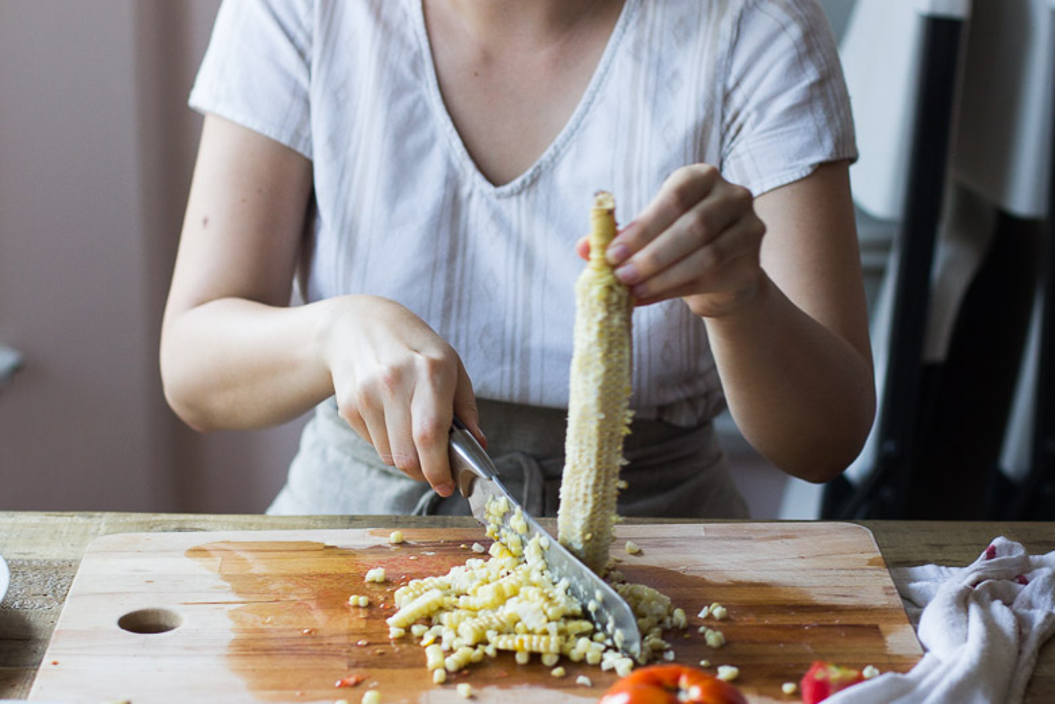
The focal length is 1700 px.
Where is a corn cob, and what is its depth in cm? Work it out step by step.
Location: (595, 400)
Endpoints: (587, 565), (609, 194)
Size in the image = sqrt((609 - 587)^2 + (565 - 194)^2) = 372 px
Real size ≈ 21.0 cm
Depth = focal length * real size / size in the image = 1700 * 21.0 / 372 = 96.0 cm
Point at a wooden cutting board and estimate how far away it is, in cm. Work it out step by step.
Location: (321, 638)
Endpoints: (57, 631), (896, 597)
Size in the image = sqrt((896 - 57)^2 + (631 - 597)^2) = 840 px
Real size ≈ 48.9 cm
Depth = focal length * real size / size in the image = 1700 * 48.9 / 840 = 99.0 cm
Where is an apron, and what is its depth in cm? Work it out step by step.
Location: (520, 463)
Endpoints: (292, 467), (727, 471)
Size in the image = sqrt((727 - 292)^2 + (471 - 467)^2) = 435 px
Real size ≈ 31.6 cm
Depth = focal length * real size / size in the image = 1700 * 31.6 / 435 = 123.5 cm
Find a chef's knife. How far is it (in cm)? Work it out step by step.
Location: (556, 554)
Endpoints: (451, 429), (640, 657)
Size in the image = sqrt((640 - 451)^2 + (657 - 429)^2) = 296 px
Real size ≈ 17.0 cm
Depth = focal length * real size / size in the image = 1700 * 17.0 / 296 = 97.6 cm
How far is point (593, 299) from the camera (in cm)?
93.7
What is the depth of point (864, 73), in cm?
166.5
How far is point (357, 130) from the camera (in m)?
1.19
